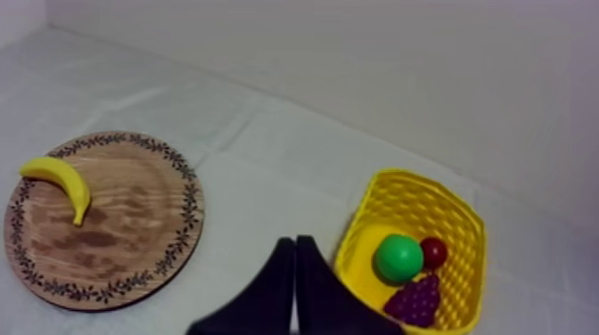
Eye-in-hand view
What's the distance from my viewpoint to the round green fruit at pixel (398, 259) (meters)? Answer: 0.416 m
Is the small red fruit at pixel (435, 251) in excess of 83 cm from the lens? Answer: No
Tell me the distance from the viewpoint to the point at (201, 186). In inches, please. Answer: 18.5 in
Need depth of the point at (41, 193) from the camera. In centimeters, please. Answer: 39.7 cm
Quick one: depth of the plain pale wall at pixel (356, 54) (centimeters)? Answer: 59.1 cm
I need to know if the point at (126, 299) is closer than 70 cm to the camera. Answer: Yes
